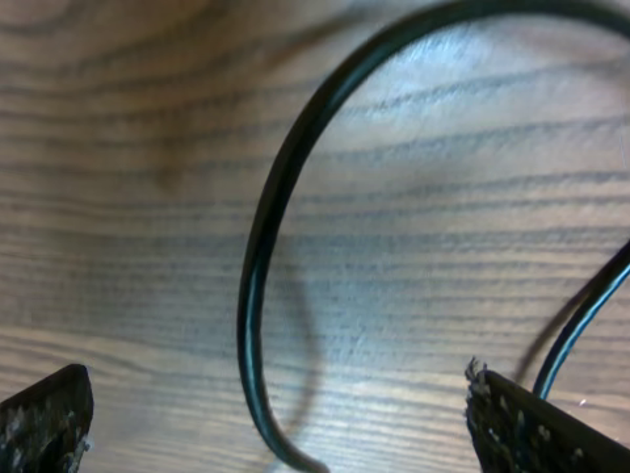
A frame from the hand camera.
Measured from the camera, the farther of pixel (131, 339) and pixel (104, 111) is pixel (131, 339).
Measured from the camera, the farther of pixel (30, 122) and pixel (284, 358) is pixel (284, 358).
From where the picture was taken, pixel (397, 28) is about eleven centimetres away.
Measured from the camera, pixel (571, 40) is eleven centimetres away.
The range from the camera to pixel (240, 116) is twelve centimetres.
